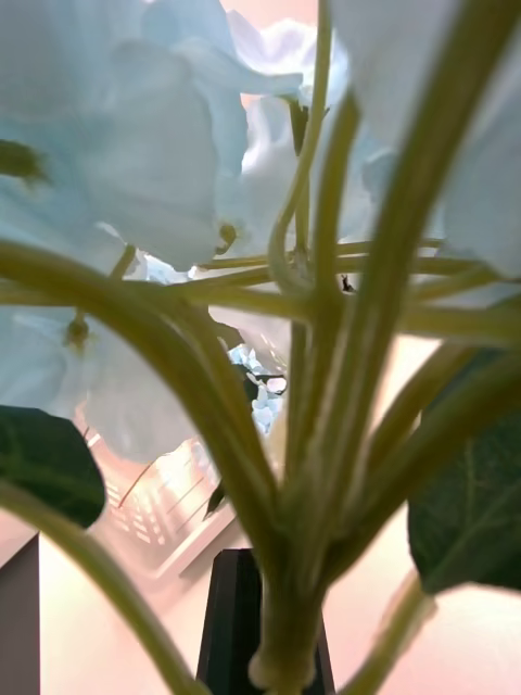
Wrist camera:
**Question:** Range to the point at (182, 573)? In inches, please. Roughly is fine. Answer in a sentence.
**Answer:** The camera sees the point at (182, 573) at a depth of 21 inches.

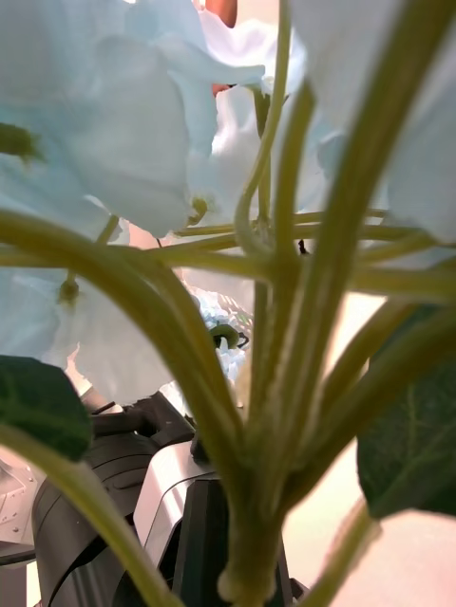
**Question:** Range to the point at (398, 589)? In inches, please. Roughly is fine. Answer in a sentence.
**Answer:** The camera sees the point at (398, 589) at a depth of 12 inches.

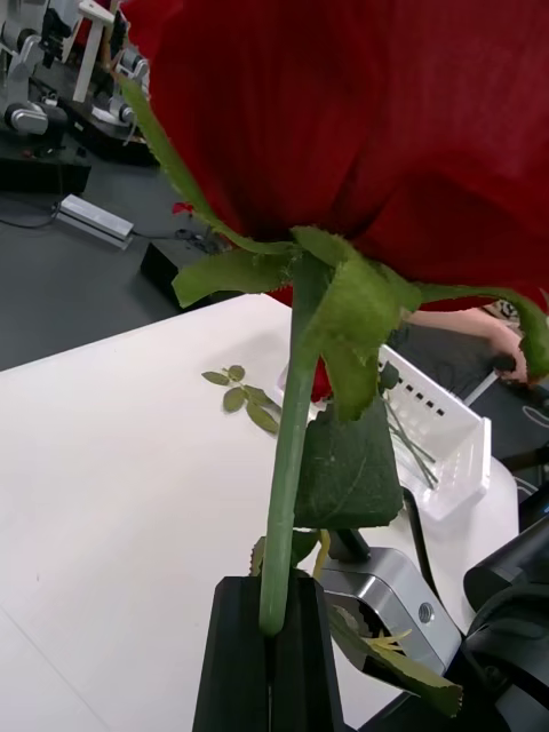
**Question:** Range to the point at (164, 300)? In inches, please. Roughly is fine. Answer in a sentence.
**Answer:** The camera sees the point at (164, 300) at a depth of 89 inches.

